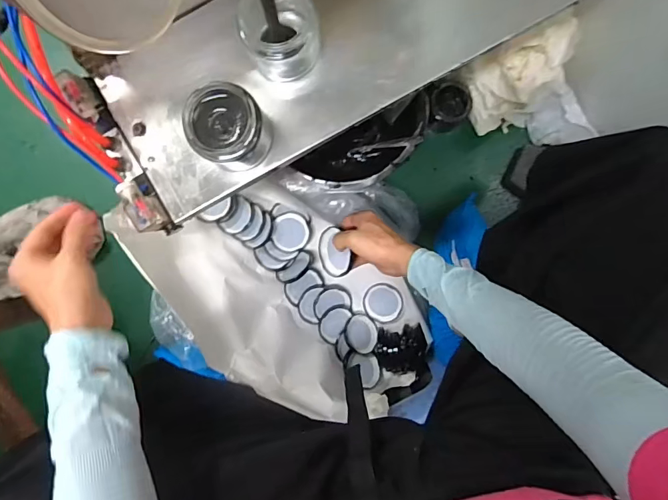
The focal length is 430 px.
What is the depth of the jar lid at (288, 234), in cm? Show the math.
Endpoints: (290, 211), (290, 251)
Physical size ≈ 6.7 cm
Size in pixels = 251 - 211 = 40 px
Depth = focal length · physical size / size in pixels = 430 · 6.7 / 40 = 72.0 cm
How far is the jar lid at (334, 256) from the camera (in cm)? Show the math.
Endpoints: (322, 231), (345, 274)
Physical size ≈ 6.4 cm
Size in pixels = √((345 - 322)² + (274 - 231)²) = 49 px
Depth = focal length · physical size / size in pixels = 430 · 6.4 / 49 = 56.2 cm
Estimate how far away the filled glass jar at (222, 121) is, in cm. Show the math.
Endpoints: (182, 122), (270, 122)
Physical size ≈ 8.0 cm
Size in pixels = 270 - 182 = 88 px
Depth = focal length · physical size / size in pixels = 430 · 8.0 / 88 = 39.1 cm
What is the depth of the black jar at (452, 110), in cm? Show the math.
Endpoints: (449, 81), (449, 131)
Physical size ≈ 8.2 cm
Size in pixels = 131 - 81 = 50 px
Depth = focal length · physical size / size in pixels = 430 · 8.2 / 50 = 70.5 cm
